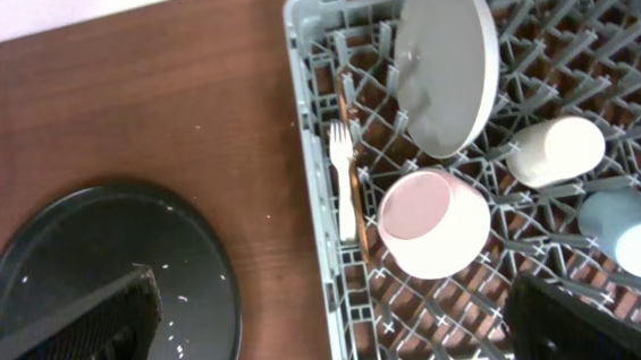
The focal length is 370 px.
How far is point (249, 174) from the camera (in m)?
0.509
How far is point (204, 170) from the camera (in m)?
0.517
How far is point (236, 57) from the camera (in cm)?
54.3
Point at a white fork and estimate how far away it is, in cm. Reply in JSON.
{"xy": [339, 140], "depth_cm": 43.9}
